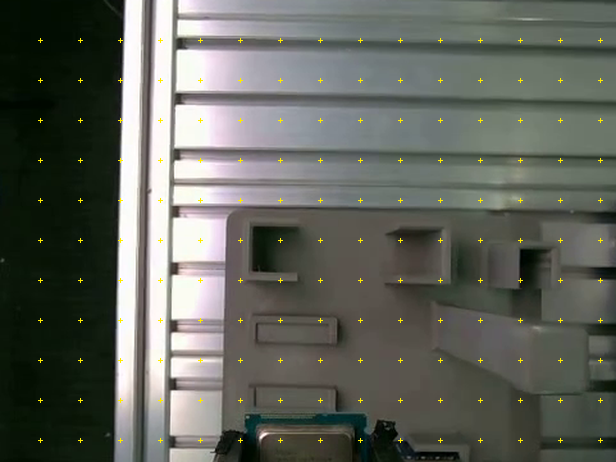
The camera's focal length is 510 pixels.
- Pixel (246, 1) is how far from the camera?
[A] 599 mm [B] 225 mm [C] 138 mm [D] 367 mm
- D
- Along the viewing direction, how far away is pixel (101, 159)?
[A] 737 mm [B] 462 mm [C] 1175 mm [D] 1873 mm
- C
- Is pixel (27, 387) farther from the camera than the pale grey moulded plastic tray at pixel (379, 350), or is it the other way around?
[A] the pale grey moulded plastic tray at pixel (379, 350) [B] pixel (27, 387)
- B
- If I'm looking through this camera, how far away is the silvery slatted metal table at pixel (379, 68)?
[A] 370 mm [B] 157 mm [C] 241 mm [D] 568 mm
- A
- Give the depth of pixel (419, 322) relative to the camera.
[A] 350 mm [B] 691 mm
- A
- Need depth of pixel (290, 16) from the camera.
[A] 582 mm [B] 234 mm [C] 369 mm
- C
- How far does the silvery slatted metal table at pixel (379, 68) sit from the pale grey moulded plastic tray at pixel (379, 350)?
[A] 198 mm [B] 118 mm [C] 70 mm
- A
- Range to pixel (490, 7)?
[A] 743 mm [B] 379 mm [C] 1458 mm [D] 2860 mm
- B
